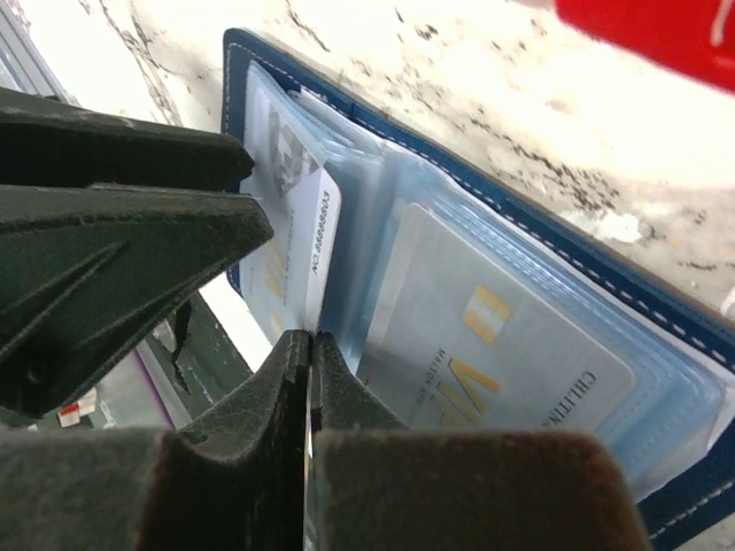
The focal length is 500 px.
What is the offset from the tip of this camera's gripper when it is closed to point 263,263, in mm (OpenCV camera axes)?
(-18, -24, 15)

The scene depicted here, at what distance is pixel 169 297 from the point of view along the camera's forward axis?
0.415 ft

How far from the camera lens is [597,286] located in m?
0.091

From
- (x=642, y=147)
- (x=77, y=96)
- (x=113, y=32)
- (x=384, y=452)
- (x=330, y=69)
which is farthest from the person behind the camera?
(x=77, y=96)

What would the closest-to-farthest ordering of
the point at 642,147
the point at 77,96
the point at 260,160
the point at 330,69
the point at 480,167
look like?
the point at 642,147 → the point at 480,167 → the point at 330,69 → the point at 260,160 → the point at 77,96

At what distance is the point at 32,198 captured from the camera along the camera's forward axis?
0.325 feet

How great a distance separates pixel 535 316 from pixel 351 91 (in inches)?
2.68

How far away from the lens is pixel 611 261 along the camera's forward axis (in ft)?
0.292

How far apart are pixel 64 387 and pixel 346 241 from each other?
0.084 m

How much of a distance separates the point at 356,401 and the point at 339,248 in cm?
5.0

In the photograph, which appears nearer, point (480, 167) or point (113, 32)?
point (480, 167)

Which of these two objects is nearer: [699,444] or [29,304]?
[699,444]

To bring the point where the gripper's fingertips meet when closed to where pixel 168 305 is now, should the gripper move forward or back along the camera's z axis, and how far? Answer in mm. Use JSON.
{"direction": "back", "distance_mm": 21}

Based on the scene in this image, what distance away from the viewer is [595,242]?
9.1 cm

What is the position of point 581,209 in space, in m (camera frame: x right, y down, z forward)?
(0.038, -0.012, 0.091)

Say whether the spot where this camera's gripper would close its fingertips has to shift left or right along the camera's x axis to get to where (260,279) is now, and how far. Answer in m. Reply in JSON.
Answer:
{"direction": "left", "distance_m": 0.020}

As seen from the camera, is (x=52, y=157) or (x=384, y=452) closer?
(x=384, y=452)

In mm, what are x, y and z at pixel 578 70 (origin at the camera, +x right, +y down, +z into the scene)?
(34, -33, 83)

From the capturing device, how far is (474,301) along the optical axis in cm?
10.6

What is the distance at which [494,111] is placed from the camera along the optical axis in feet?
0.316

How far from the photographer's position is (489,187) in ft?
0.332

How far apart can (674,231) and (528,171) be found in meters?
0.026

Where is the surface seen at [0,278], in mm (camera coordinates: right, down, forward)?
(-80, 1, 102)

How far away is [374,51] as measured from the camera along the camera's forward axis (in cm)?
11.2

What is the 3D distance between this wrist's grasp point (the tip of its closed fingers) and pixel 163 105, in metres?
0.126

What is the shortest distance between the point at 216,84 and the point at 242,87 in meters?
0.023
